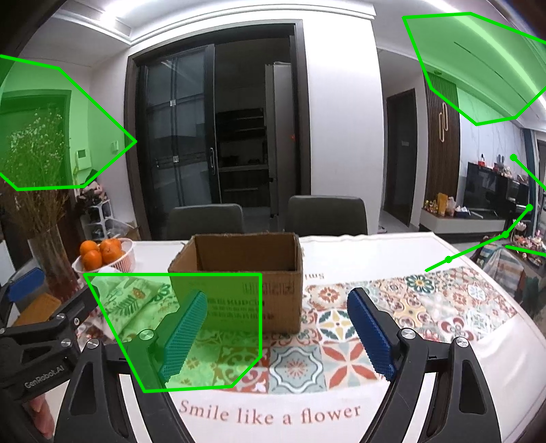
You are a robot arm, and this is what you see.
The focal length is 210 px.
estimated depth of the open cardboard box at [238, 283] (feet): 1.1
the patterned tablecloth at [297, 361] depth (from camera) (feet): 1.0
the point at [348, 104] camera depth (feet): 4.2
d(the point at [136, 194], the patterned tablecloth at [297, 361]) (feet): 6.2
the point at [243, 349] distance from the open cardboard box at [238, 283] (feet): 0.4
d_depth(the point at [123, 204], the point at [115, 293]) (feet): 4.0
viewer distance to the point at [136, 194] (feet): 5.1
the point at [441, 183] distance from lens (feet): 7.1
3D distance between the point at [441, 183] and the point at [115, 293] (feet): 10.7
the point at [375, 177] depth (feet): 4.9
